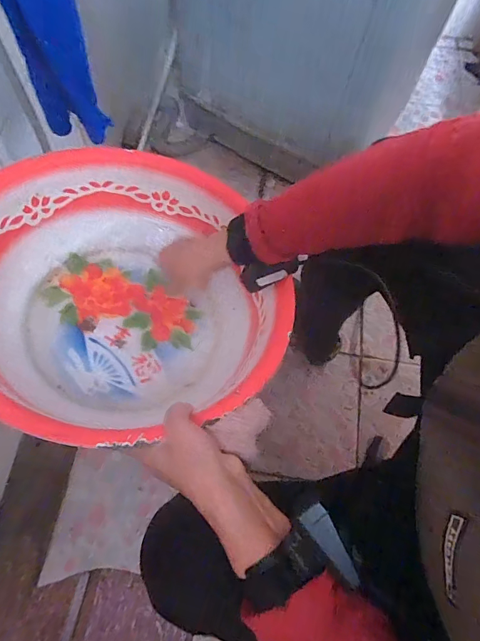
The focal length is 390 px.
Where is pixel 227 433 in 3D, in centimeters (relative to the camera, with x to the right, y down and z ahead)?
(-1.3, 10.7, 36.2)

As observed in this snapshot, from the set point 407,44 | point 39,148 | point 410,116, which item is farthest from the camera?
point 410,116

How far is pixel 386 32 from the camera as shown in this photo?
3.451ft

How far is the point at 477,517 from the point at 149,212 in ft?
1.725

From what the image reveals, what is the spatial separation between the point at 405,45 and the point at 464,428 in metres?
1.186

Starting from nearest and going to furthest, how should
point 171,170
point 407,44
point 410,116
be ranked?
point 171,170, point 407,44, point 410,116

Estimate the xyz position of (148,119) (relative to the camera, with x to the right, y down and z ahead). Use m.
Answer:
(-0.261, -0.561, 1.119)

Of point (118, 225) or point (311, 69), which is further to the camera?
point (311, 69)

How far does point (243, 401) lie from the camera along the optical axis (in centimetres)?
38.5

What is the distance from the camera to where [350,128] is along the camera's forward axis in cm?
129.4

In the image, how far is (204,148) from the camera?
1149mm

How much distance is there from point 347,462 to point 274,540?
0.583 meters

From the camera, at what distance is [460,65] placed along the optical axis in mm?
1374

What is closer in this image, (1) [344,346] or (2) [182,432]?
(2) [182,432]

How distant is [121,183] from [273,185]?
0.678 metres

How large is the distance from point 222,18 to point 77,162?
784 mm

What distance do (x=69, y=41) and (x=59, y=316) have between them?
387 mm

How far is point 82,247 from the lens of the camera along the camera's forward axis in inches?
22.13

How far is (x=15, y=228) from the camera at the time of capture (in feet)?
1.611

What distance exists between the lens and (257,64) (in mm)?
1136

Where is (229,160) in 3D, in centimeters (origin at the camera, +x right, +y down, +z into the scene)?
(-3.2, -45.6, 114.1)

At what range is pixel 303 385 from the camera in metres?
0.896

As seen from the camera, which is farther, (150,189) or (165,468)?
(150,189)
